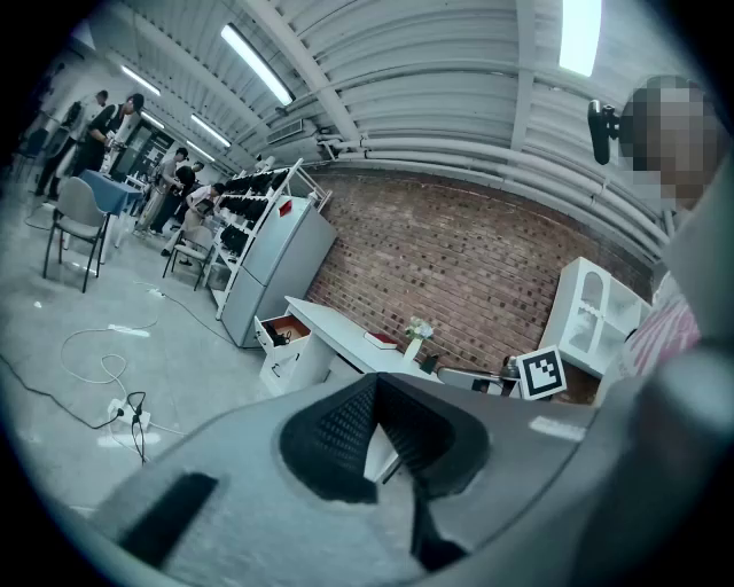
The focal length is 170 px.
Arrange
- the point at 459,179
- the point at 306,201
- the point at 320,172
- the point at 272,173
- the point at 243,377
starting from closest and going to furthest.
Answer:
the point at 243,377, the point at 306,201, the point at 459,179, the point at 272,173, the point at 320,172

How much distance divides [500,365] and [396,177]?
217.1cm

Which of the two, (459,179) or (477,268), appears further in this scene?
(459,179)

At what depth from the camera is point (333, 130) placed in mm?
1995

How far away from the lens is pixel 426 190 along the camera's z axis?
1.65 m

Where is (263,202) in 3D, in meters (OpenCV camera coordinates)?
(-1.182, -0.936, 1.572)

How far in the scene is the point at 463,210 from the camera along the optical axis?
4.732 feet

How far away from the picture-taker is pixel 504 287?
3.860 feet

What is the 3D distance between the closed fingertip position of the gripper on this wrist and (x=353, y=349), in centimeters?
87.3

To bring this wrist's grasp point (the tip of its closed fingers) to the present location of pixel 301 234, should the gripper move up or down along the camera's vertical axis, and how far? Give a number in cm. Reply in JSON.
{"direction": "up", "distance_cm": 54.8}

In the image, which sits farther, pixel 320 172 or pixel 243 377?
pixel 320 172

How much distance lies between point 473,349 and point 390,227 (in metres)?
1.34

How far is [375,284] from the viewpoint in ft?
5.29

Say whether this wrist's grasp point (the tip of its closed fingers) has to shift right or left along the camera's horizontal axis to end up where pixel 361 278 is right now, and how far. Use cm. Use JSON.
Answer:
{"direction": "left", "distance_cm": 11.7}

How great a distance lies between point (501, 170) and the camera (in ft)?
3.65

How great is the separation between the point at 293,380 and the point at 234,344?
0.83 metres

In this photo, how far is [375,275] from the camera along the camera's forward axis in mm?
1637

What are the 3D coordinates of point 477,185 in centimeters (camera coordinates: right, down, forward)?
(105.8, -105.3, 144.3)

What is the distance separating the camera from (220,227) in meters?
2.17

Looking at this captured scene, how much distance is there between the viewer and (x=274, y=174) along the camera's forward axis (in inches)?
69.30

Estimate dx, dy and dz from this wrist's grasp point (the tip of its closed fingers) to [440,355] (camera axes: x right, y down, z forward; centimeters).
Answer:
(51.9, 46.7, 113.6)

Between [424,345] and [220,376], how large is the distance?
1.59 metres

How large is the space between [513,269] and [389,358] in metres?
1.19

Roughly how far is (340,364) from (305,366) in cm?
36.6

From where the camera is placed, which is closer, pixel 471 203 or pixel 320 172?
pixel 471 203

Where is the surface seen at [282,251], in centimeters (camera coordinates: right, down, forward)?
(-77.7, -32.3, 137.7)

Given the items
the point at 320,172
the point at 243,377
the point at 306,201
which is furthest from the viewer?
the point at 320,172
